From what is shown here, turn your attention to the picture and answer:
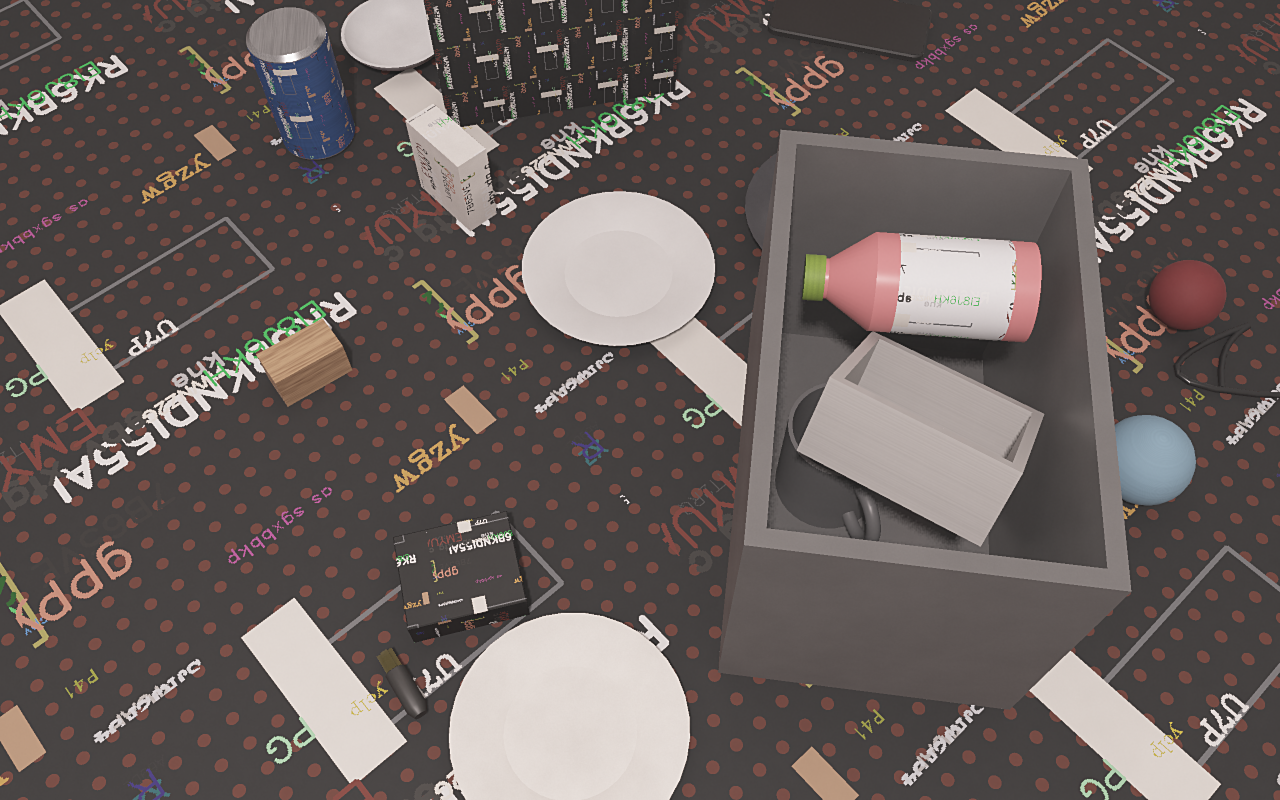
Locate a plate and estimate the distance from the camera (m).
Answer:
(570, 715), 0.760 m

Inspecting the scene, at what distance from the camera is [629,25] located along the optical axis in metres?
0.987

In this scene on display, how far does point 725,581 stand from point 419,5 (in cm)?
65.7

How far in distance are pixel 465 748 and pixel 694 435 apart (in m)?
0.290

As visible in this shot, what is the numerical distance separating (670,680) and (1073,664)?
28.2cm

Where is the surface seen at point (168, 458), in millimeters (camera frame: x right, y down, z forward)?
(-363, 45, 864)

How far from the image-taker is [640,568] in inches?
32.24

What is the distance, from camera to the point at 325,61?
37.18 inches

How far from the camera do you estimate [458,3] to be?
92.6 cm

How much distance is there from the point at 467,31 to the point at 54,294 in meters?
0.412

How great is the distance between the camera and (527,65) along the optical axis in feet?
3.275

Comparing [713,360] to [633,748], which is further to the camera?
[713,360]

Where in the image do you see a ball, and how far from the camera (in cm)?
(1153, 459), 79.6 cm

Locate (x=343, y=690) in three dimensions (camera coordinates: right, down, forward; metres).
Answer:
(-0.204, 0.200, 0.772)

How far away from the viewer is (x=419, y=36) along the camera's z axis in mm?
1100

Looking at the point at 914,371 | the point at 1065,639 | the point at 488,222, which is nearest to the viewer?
the point at 1065,639

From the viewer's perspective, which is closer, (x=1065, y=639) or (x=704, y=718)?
(x=1065, y=639)

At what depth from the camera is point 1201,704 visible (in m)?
0.769

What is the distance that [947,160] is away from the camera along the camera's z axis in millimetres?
732
